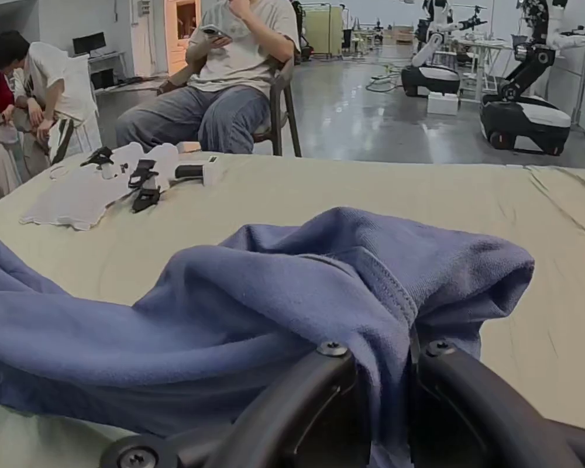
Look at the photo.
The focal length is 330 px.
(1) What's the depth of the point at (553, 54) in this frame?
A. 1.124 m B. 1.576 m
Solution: B. 1.576 m
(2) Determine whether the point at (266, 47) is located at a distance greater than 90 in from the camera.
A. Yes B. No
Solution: B. No
